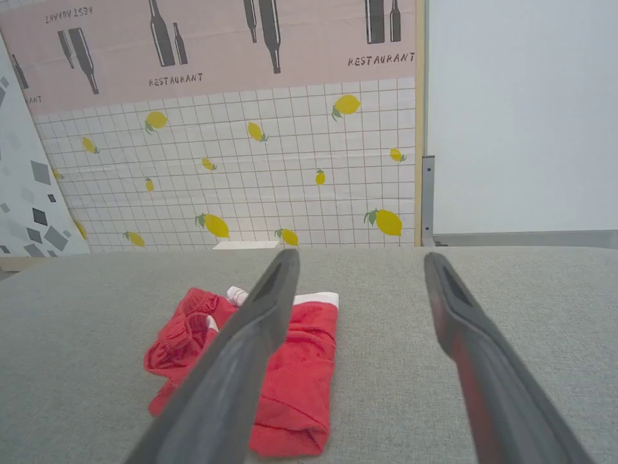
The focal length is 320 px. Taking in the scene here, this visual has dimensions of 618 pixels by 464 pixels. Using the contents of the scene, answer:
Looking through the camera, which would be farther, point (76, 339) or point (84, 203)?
point (84, 203)

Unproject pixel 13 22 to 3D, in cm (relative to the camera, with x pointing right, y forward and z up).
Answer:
(-88.7, 100.5, 62.7)

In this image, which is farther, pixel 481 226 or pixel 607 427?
pixel 481 226

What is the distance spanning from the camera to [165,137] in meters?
1.040

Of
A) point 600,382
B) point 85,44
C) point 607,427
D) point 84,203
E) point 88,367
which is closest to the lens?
point 607,427

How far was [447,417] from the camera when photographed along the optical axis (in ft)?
0.707

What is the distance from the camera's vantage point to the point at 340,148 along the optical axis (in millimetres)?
912

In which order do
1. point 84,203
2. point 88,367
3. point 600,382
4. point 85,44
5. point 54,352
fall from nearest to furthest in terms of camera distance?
point 600,382, point 88,367, point 54,352, point 85,44, point 84,203

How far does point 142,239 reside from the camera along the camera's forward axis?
4.075ft

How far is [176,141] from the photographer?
3.398 ft

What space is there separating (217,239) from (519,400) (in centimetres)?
115.4

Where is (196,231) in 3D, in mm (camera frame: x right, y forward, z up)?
(-387, 1164, 3)

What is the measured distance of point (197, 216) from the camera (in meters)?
1.136

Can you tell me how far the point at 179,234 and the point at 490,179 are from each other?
1.076 metres

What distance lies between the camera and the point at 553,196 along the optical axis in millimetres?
932

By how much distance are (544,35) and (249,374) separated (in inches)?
43.83

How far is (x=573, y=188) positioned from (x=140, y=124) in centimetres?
137.6

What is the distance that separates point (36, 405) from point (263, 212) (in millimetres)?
800

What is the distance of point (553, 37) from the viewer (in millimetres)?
770

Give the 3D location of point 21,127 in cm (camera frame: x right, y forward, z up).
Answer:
(-96.5, 115.6, 35.1)

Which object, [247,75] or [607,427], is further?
[247,75]

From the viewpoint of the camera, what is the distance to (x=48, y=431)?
0.887 feet

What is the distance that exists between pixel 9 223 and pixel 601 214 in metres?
2.194
